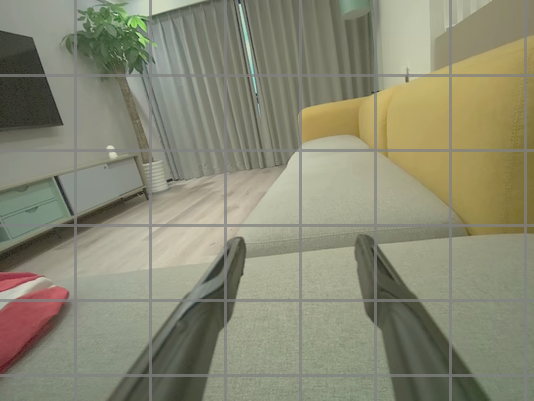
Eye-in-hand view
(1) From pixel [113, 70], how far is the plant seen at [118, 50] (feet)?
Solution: 0.8ft
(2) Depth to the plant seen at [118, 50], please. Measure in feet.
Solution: 9.8ft
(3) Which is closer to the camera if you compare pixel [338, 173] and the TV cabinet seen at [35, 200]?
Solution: pixel [338, 173]
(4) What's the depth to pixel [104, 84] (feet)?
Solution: 10.5ft
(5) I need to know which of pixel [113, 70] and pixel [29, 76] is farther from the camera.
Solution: pixel [113, 70]
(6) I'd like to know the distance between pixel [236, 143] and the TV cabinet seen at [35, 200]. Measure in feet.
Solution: 7.5ft
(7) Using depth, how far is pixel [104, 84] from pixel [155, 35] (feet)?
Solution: 3.2ft
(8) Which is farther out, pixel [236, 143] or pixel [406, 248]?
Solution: pixel [236, 143]
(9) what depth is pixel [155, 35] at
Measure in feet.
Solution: 12.0ft
